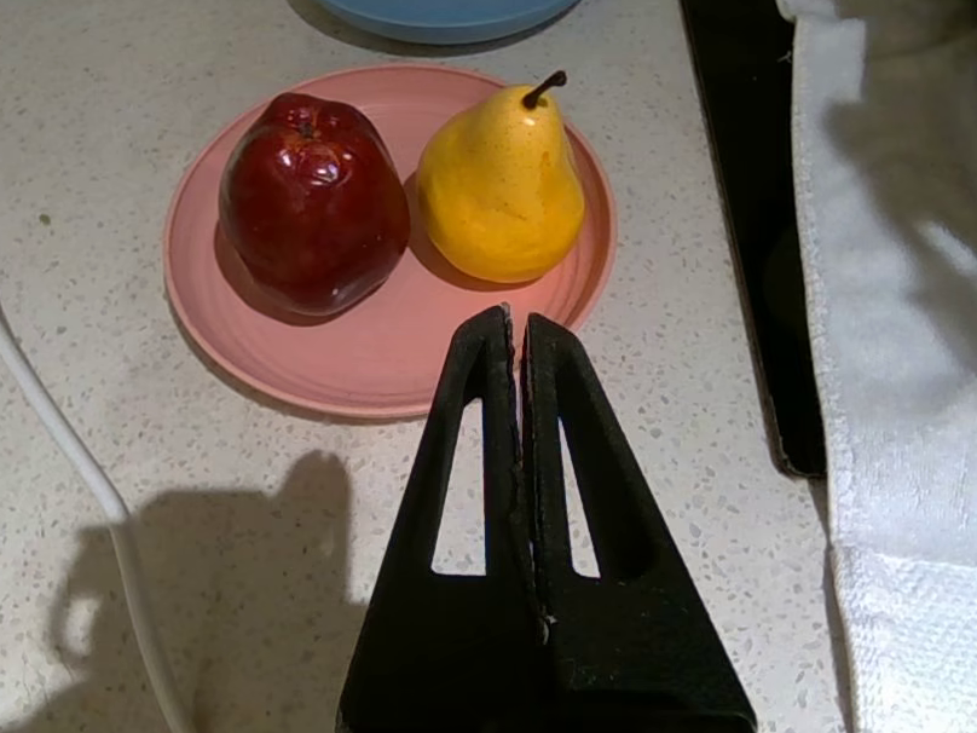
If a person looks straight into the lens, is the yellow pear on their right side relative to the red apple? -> no
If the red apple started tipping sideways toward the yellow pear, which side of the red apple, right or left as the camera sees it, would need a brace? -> right
